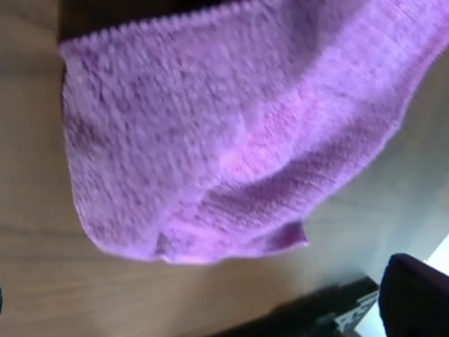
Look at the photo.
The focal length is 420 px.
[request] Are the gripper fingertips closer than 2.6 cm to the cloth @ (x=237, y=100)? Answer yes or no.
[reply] no
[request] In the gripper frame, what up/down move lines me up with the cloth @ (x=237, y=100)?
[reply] up by 2.3 cm
